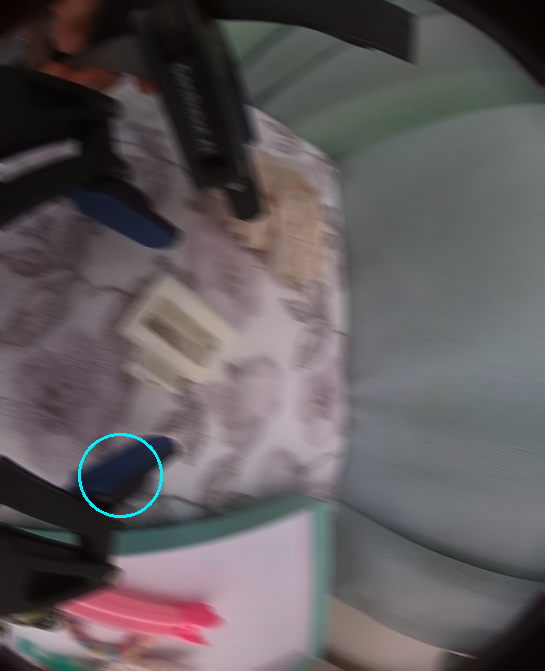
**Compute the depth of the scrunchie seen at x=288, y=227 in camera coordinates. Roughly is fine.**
Roughly 152 mm from the viewpoint.

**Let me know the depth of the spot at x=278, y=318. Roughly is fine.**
Maybe 190 mm.

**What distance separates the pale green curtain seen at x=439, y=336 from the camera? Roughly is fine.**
Looks like 153 mm.

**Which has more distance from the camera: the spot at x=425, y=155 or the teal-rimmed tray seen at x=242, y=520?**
The spot at x=425, y=155 is farther.

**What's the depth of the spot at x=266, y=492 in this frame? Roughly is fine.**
166 mm, roughly.

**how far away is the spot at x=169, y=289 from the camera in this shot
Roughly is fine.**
Approximately 114 mm.

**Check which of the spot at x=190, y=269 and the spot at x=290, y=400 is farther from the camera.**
The spot at x=290, y=400 is farther.

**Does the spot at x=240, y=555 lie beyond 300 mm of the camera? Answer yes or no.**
No.

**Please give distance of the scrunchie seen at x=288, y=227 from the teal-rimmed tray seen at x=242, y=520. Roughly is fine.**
Estimated: 184 mm.

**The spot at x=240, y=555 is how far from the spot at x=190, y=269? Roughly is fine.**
Roughly 194 mm.

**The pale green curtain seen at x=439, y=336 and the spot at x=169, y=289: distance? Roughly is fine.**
Close to 183 mm.

